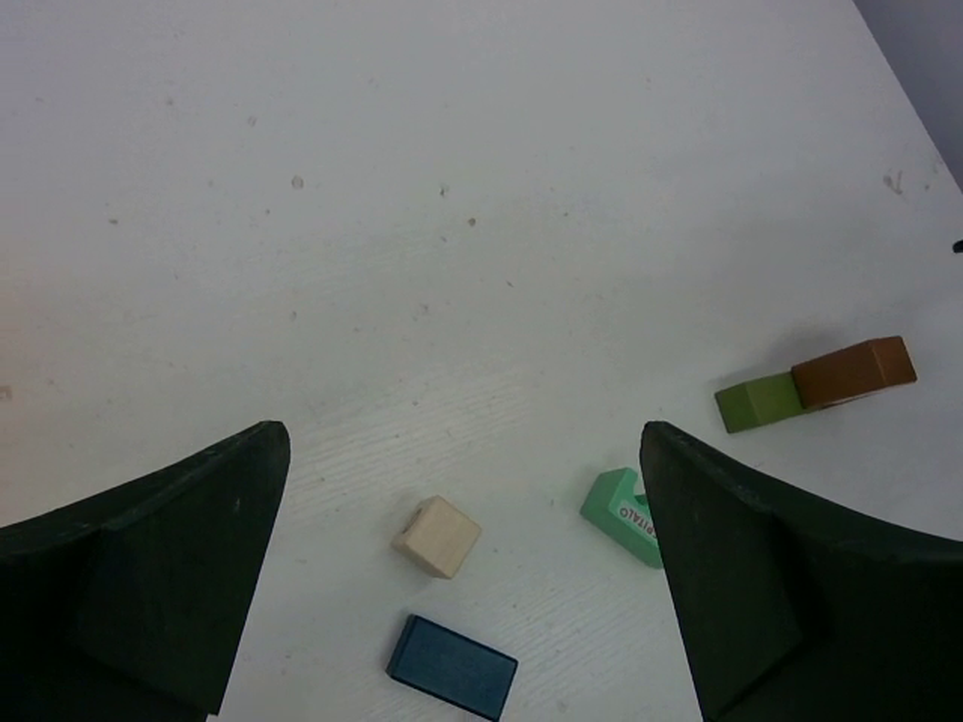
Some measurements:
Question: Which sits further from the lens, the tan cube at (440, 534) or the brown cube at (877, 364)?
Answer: The brown cube.

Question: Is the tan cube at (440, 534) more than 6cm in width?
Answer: No.

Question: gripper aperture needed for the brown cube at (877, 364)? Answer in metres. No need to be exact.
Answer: ~0.03m.

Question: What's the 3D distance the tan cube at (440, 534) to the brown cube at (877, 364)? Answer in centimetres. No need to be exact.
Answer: ~27cm.

